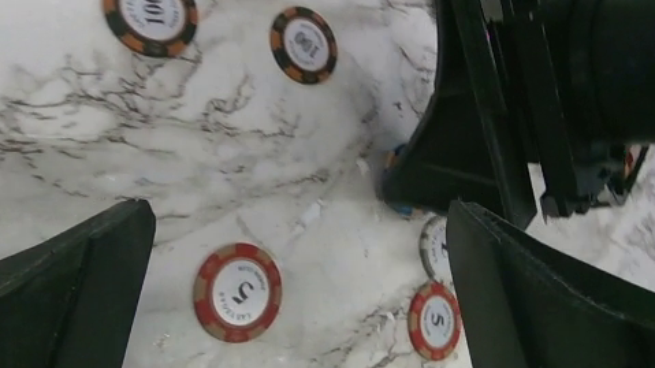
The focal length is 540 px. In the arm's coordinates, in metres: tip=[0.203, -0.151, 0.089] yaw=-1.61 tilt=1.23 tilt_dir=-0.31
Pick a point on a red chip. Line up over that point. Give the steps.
Red chip: at (238, 293)
Going straight down, the gripper lands at: (181, 236)
Error right in the picture: about 0.026 m
Error up in the picture: about -0.022 m
Picture right, in the arm's axes = (cos(yaw), sin(yaw)) = (cos(-1.61), sin(-1.61)) = (-0.039, -0.999)
Picture up, in the arm's axes = (-sin(yaw), cos(yaw)) = (0.999, -0.039)
Move = error right * picture right + error up * picture up = 0.026 * (-0.039, -0.999) + (-0.022) * (0.999, -0.039) = (-0.023, -0.025) m
Target = tip + move = (0.203, -0.151) + (-0.023, -0.025) = (0.180, -0.176) m
Length of the move = sqrt((-0.023)^2 + (-0.025)^2) = 0.034 m
Lined up to begin with (within 0.02 m)? 0.034 >= 0.02, so no
